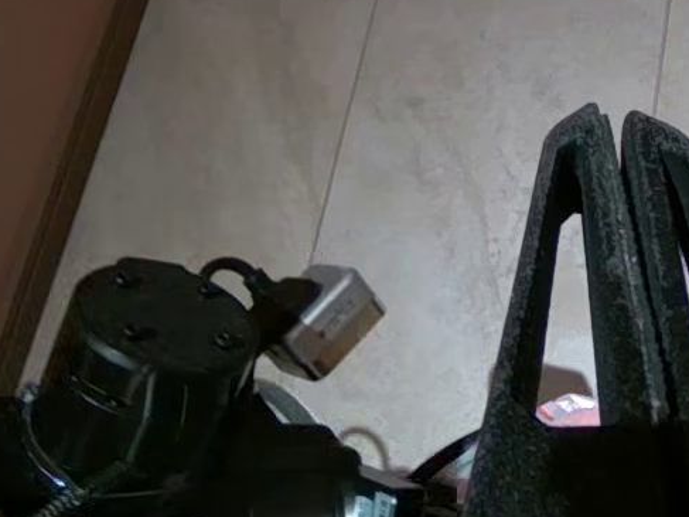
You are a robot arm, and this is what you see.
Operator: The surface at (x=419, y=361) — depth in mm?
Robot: 768 millimeters
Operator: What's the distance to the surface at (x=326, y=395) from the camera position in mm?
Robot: 814 millimeters
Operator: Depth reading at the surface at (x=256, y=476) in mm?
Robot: 349 millimeters
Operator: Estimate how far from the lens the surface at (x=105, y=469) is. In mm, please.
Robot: 313 millimeters
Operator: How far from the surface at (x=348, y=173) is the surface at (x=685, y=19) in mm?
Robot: 324 millimeters
